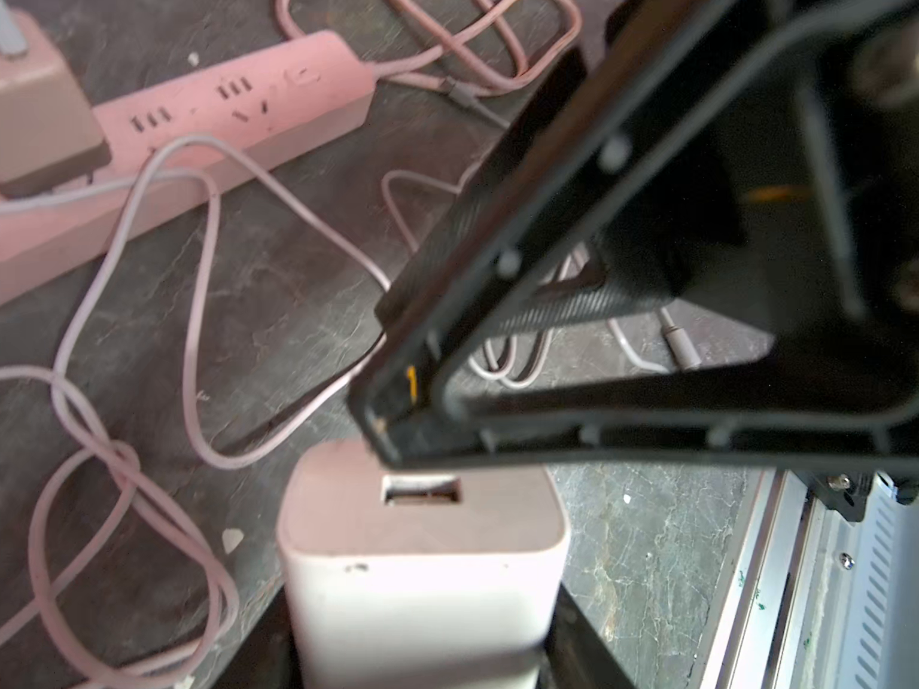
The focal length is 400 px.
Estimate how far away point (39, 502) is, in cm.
14.3
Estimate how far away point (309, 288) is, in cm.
21.4
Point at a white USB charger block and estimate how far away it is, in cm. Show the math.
Location: (423, 553)
Edge pixels: (283, 574), (562, 574)
Size in the image = 562 - 283 = 279 px
True size ≈ 4.2 cm
Distance from the camera = focal length × true size / size in the image = 400 × 4.2 / 279 = 6.0 cm
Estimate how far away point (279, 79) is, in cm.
20.9
